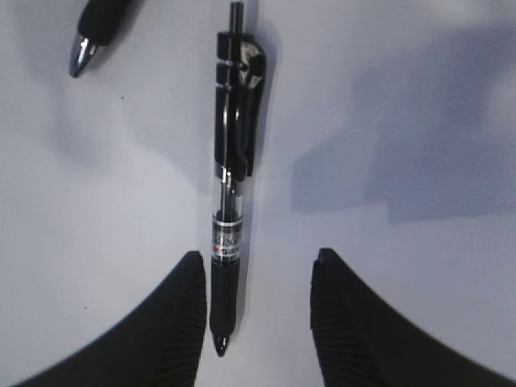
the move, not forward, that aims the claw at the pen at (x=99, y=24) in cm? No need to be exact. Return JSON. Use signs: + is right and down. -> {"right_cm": -5, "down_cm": -7}
